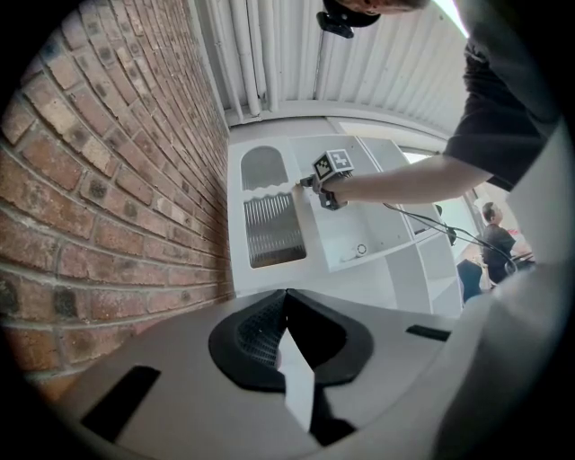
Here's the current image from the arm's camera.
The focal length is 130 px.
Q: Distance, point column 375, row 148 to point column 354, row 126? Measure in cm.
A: 89.6 cm
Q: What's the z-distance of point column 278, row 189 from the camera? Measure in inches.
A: 19.2 in
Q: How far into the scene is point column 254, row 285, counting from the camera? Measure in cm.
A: 38.4 cm
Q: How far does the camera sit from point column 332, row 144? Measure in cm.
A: 67.8 cm
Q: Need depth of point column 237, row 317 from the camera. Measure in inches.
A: 2.6 in
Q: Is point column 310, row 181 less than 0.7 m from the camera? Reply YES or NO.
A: YES
